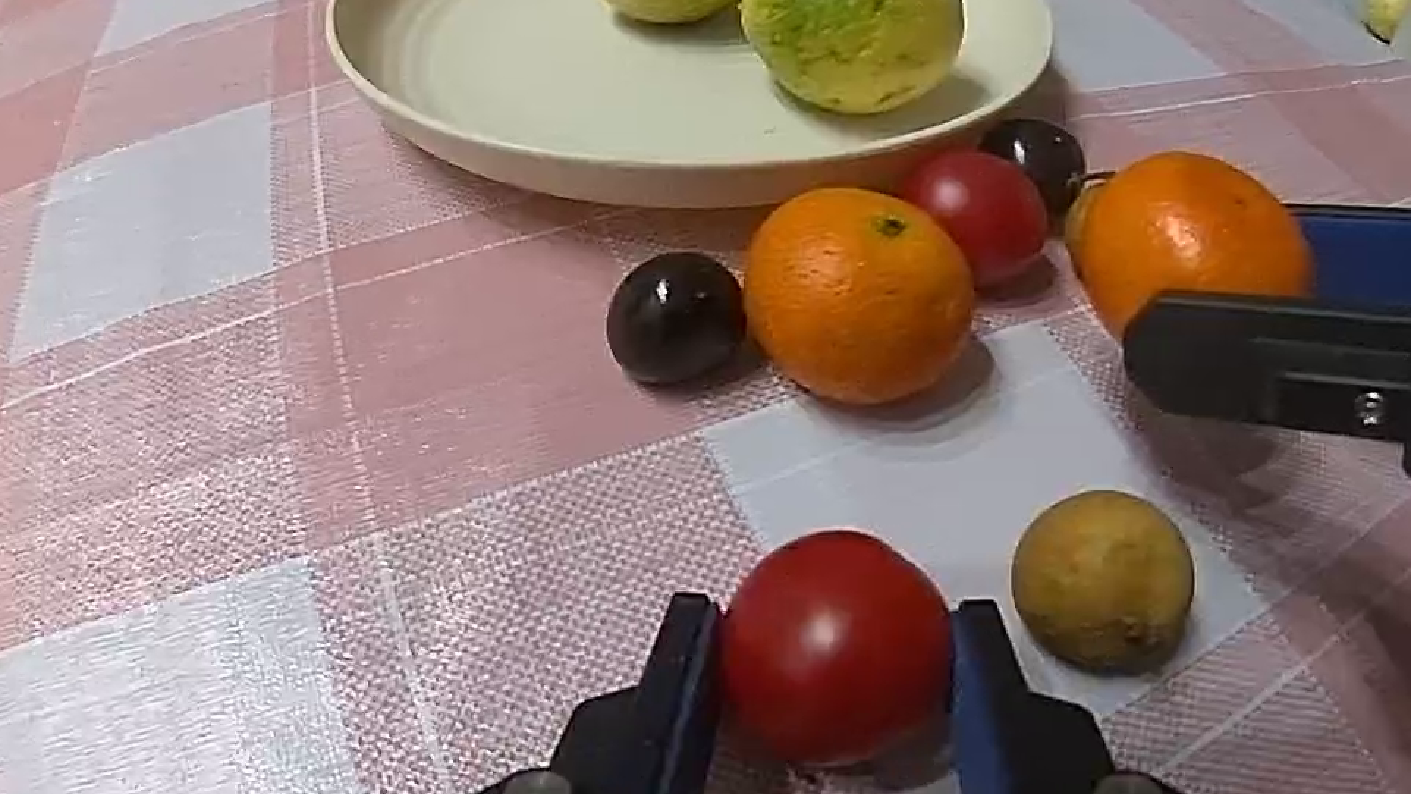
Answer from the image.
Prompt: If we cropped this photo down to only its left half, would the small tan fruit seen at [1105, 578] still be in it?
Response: No

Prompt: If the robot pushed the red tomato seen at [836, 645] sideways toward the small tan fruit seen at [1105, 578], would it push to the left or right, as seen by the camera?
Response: Right

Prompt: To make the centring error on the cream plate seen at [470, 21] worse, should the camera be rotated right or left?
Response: Right

